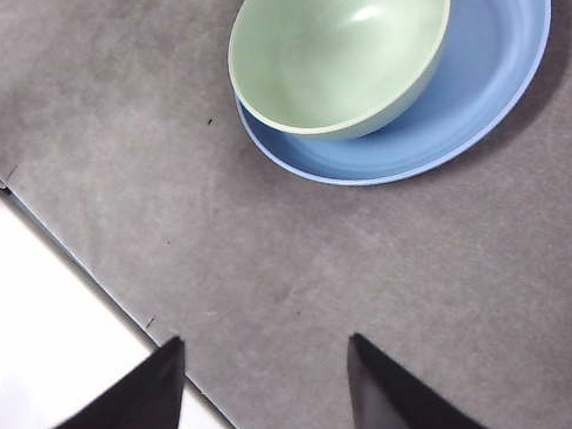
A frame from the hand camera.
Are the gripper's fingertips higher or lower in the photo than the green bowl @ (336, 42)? lower
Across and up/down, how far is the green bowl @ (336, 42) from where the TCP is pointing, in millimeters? right 51 mm, up 59 mm
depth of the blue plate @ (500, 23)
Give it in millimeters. 325 mm
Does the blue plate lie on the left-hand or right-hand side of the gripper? right
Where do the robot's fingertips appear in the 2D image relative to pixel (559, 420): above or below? above
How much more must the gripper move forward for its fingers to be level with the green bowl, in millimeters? 289 mm
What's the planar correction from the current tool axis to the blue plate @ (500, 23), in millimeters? right 145 mm, up 71 mm
